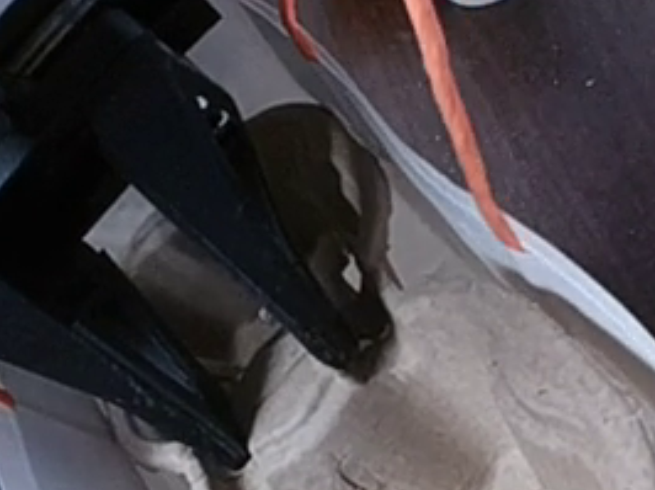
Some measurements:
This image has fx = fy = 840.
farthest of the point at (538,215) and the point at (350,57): point at (350,57)
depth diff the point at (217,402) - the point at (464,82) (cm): -33.2
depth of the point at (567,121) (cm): 47.4
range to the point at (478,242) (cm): 16.7
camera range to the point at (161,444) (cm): 20.4
